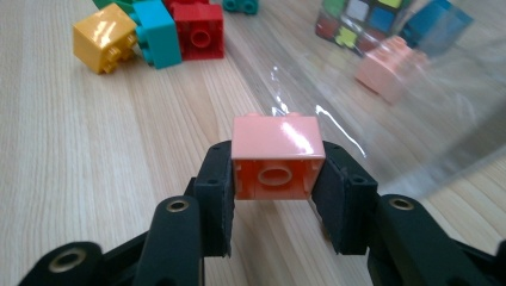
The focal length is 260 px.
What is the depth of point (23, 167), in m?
0.134
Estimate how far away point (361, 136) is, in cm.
16.1
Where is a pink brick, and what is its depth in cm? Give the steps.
Position in the image: (277, 157)
Endpoints: (232, 157), (325, 157)
Size in pixels = 325 − 232 = 93 px
True size ≈ 3.0 cm
Distance = focal length × true size ÷ size in pixels = 260 × 3.0 ÷ 93 = 8.4 cm
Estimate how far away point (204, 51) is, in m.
0.188
